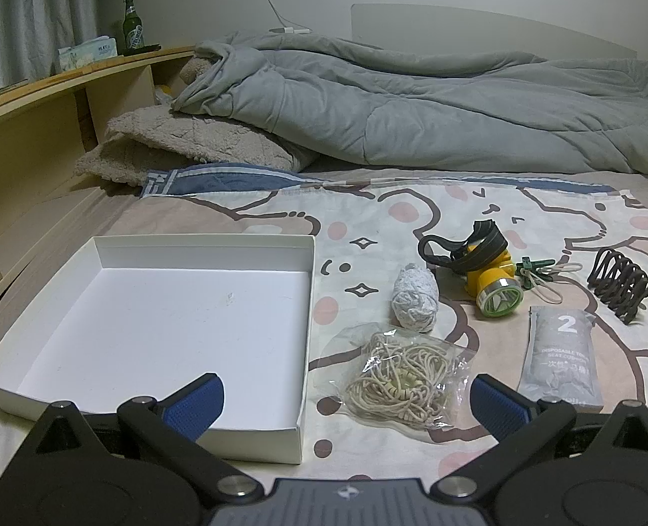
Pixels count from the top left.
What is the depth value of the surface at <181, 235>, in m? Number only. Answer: 0.459
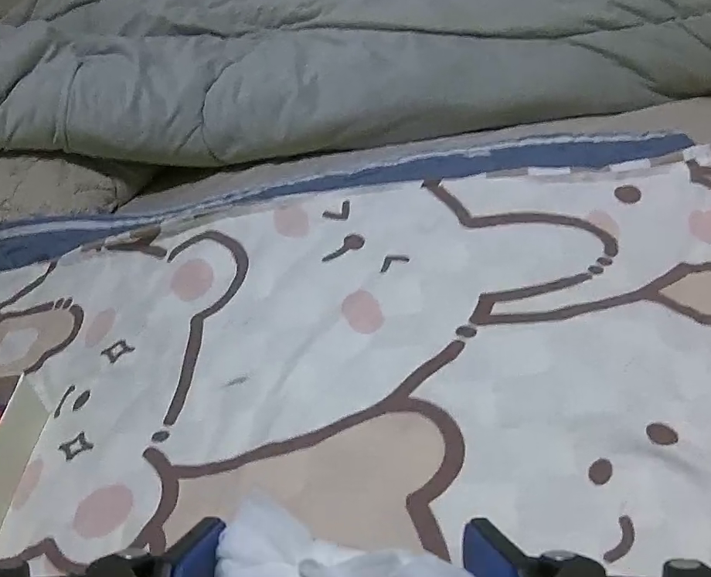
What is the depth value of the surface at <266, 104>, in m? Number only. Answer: 0.690
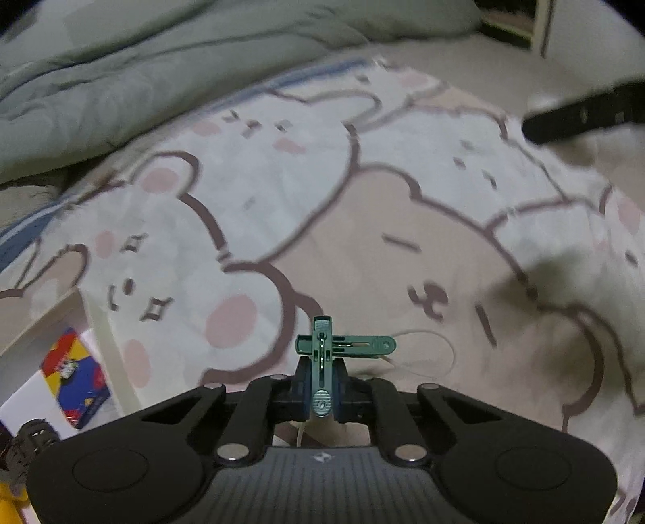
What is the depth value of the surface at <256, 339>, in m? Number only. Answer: 0.220
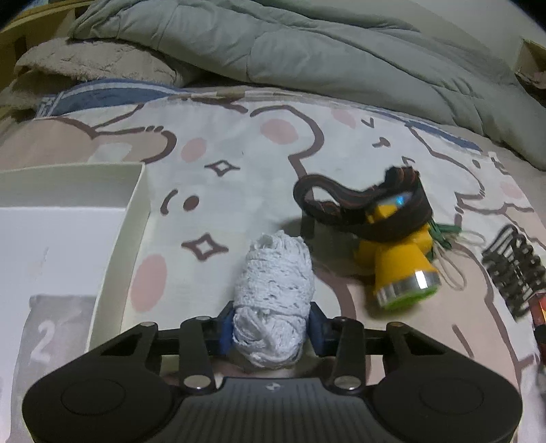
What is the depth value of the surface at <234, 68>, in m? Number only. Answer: 0.424
